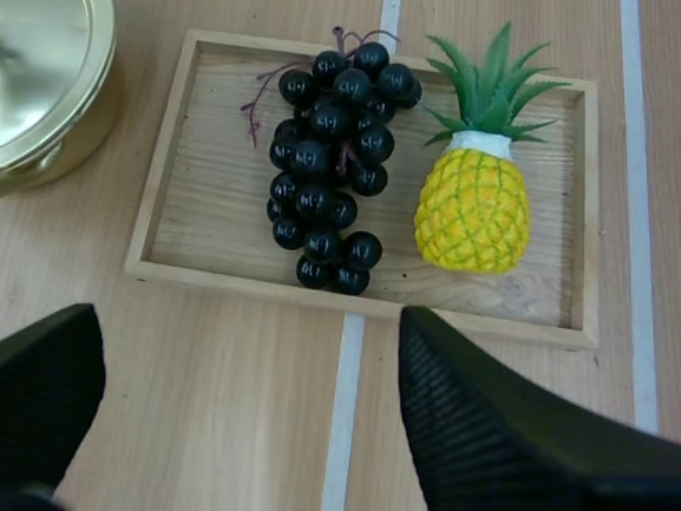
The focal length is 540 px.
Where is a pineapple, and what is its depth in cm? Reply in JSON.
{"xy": [471, 216], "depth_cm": 26.5}
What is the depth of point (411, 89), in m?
0.307
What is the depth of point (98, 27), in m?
0.296
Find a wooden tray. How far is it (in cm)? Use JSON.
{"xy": [201, 234], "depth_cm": 32.5}
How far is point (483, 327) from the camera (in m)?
0.290
